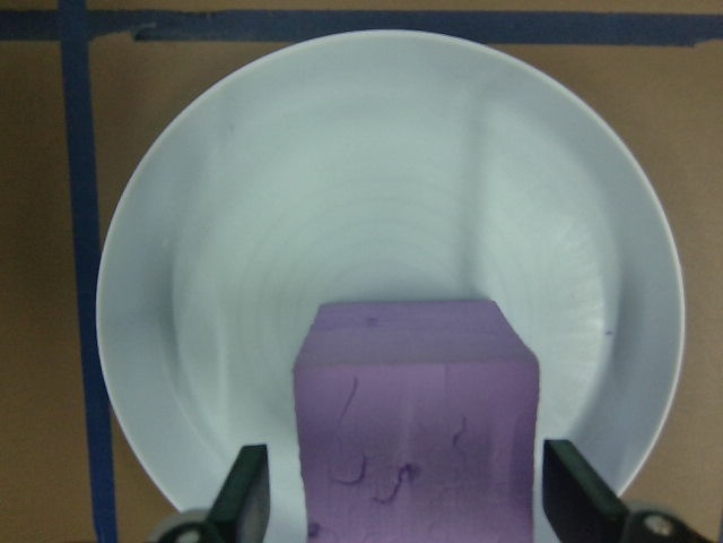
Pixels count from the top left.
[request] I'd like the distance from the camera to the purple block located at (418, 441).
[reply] From the viewpoint of this photo, the purple block located at (418, 441) is 13.1 centimeters away.
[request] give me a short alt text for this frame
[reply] Purple block between gripper fingers above a plate
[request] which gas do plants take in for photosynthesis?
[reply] carbon dioxide
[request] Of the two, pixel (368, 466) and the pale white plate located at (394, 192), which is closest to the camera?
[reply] From the camera's viewpoint, the closer of pixel (368, 466) and the pale white plate located at (394, 192) is pixel (368, 466).
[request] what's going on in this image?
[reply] A purple block sits between two dark gripper fingers over a pale round plate, on a brown surface marked with blue tape.
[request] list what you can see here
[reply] purple block, pale plate, gripper fingers, blue tape, brown surface
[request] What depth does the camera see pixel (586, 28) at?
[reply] The distance from the camera to pixel (586, 28) is 17.2 centimeters.
